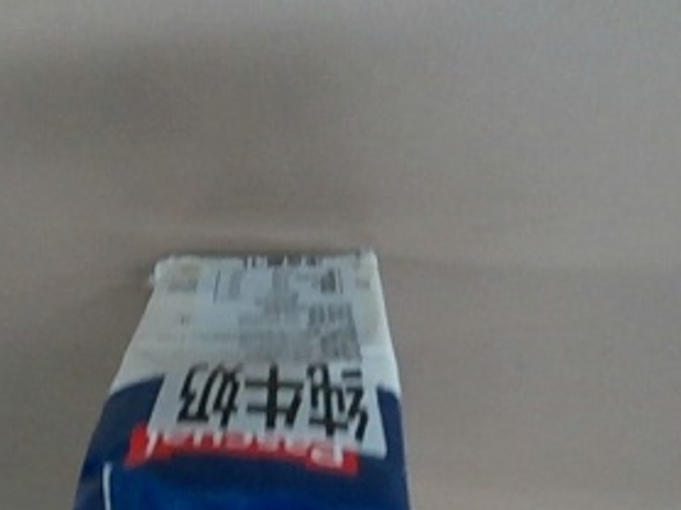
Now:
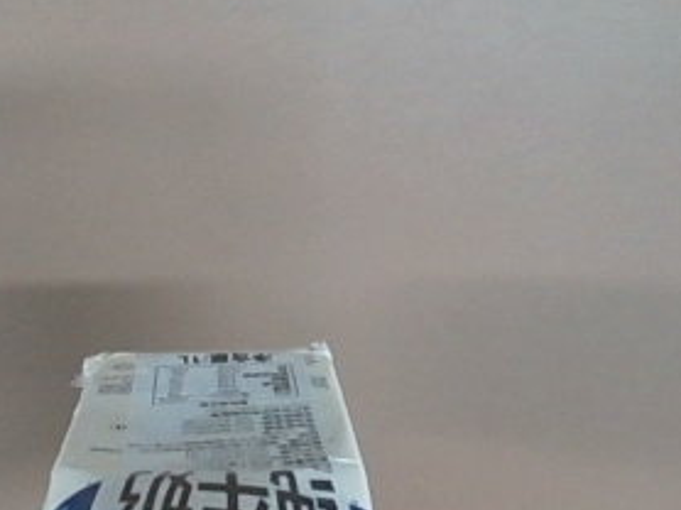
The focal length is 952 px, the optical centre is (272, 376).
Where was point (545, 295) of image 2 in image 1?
[112, 288]
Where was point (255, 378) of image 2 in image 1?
moved
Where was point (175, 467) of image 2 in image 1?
moved
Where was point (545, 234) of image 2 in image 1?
[87, 203]
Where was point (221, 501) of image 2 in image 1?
moved
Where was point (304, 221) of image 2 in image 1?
out of view
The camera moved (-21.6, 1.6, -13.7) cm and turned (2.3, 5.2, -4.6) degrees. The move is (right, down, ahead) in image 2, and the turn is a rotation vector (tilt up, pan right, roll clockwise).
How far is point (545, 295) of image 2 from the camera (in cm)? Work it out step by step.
Same point in image 1: (112, 288)
Lens distortion: small
With the camera's turn undone = (112, 288) rotated by (-2.3, -5.2, 4.6) degrees = (29, 309)
Disparity in x = 29 - 545 = -516 px
Pixels from centre = 29 - 272 = -243 px
Depth = (focal length * move right - pixels from centre * move ahead) / disparity = (952 * (-21.6) - (-243) * (-13.7)) / (-516) = (-20563.2 - 3329.1) / (-516) = -23892.3 / (-516) = 46.3 cm
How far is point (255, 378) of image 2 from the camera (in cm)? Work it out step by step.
Same point in image 1: it moved, so can't triangulate
Estimated depth ≈ 22.0 cm
